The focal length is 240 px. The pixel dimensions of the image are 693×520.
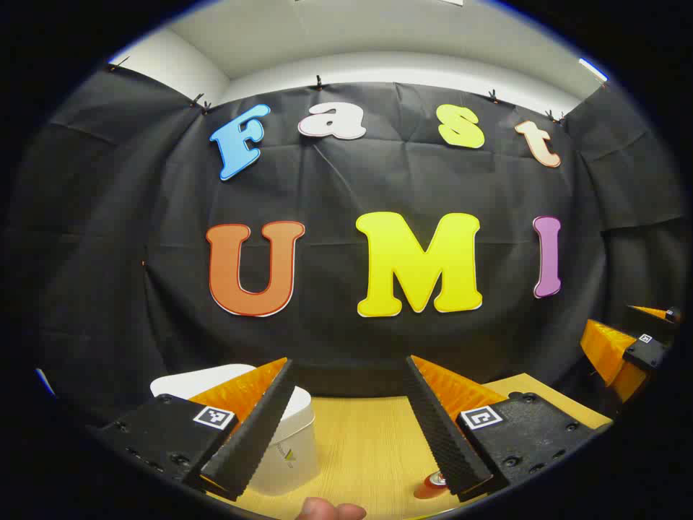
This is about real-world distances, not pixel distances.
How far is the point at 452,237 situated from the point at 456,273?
0.346ft

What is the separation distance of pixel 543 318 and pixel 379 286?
21.42 inches

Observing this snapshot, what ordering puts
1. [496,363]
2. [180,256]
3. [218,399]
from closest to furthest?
[218,399] → [496,363] → [180,256]

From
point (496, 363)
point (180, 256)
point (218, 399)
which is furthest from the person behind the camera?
point (180, 256)

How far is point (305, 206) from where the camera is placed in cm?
60.2

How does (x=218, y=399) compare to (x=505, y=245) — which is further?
(x=505, y=245)

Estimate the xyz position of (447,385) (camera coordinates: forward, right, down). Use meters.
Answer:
(0.093, 0.051, 0.073)

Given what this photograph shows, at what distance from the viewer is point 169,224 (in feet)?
1.962

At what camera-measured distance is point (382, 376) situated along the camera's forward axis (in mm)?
555

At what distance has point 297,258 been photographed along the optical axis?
0.583 meters

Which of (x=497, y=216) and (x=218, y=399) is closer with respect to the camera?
(x=218, y=399)

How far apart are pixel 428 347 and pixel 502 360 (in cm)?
25.5

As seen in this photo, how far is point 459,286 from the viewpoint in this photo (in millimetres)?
538

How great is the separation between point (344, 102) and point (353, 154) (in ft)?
0.933

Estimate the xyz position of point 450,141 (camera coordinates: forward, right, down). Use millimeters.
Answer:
(608, 336, -443)

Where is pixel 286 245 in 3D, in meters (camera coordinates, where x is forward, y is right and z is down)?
(0.589, -0.156, -0.042)

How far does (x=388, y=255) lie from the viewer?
1.838ft

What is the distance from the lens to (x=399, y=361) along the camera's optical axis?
551mm

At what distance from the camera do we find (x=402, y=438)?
1.235 ft

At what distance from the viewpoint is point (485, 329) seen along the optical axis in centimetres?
51.6

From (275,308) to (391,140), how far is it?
2.130 feet

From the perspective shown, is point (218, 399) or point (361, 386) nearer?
point (218, 399)

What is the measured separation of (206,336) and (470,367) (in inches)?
30.80
